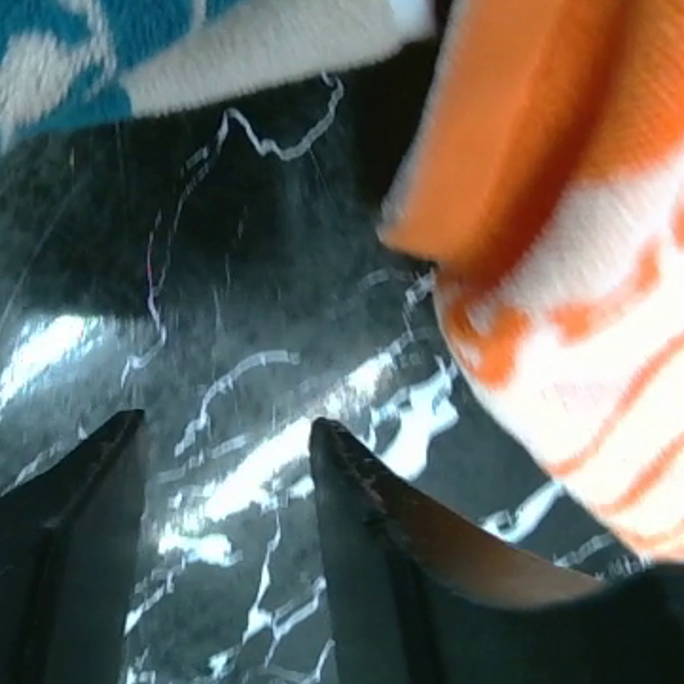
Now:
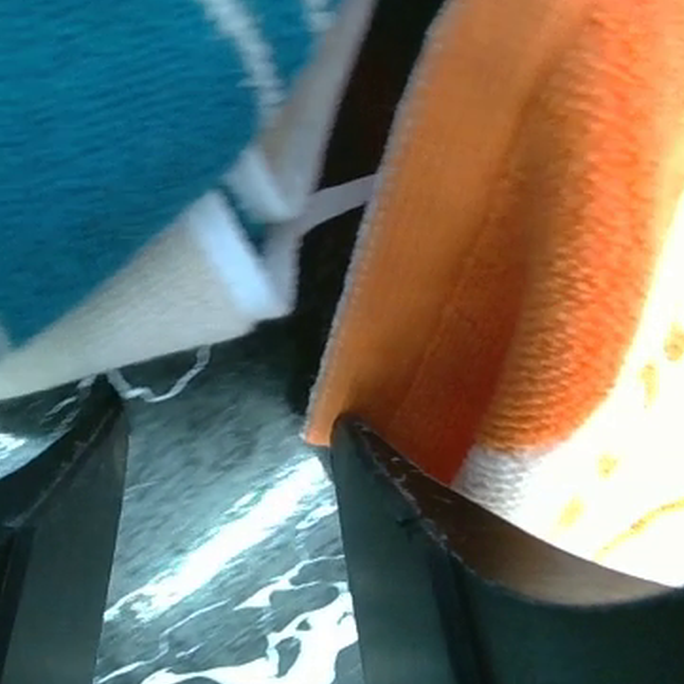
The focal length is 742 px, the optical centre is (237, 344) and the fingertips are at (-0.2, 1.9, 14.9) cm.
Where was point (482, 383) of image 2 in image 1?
[584, 110]
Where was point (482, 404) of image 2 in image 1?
[582, 135]
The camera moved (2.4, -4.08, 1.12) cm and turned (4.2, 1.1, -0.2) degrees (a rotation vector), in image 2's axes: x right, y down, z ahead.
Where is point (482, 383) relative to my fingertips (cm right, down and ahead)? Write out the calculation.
Match in image 1: (584, 110)
Lens distortion: small
Corrected for the turn = (584, 110) rotated by (-4.2, -1.1, 0.2) degrees = (561, 171)
Parallax in y = 171 - 383 = -212 px
Pixels from centre = 171 - 344 = -173 px
Depth = (focal length × move down - pixels from centre × move ahead) / parallax = (742 × (-4.08) - (-173) × 1.12) / (-212) = (-3027.36 - (-193.76)) / (-212) = -2833.6 / (-212) = 13.4 cm
Right of the camera = (x - centre x) × depth / focal length = (482 - 237) × 13.4 / 742 = 4.4 cm
Down from the camera = (y - centre y) × depth / focal length = (383 - 344) × 13.4 / 742 = 0.7 cm
Offset = (right, down, depth) - fingertips = (4.4, 0.7, 13.4) - (-0.2, 1.9, 14.9) = (4.6, -1.2, -1.5) cm
Would closing now pinch that exact spot? no
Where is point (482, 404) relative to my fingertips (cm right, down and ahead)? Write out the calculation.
Match in image 1: (582, 135)
Lens distortion: small
Corrected for the turn = (582, 135) rotated by (-4.2, -1.1, 0.2) degrees = (560, 195)
Parallax in y = 195 - 404 = -209 px
Pixels from centre = 195 - 344 = -149 px
Depth = (focal length × move down - pixels from centre × move ahead) / parallax = (742 × (-4.08) - (-149) × 1.12) / (-209) = (-3027.36 - (-166.88)) / (-209) = -2860.48 / (-209) = 13.7 cm
Right of the camera = (x - centre x) × depth / focal length = (482 - 237) × 13.7 / 742 = 4.5 cm
Down from the camera = (y - centre y) × depth / focal length = (404 - 344) × 13.7 / 742 = 1.1 cm
Offset = (right, down, depth) - fingertips = (4.5, 1.1, 13.7) - (-0.2, 1.9, 14.9) = (4.7, -0.8, -1.2) cm
Would closing now pinch that exact spot? maybe
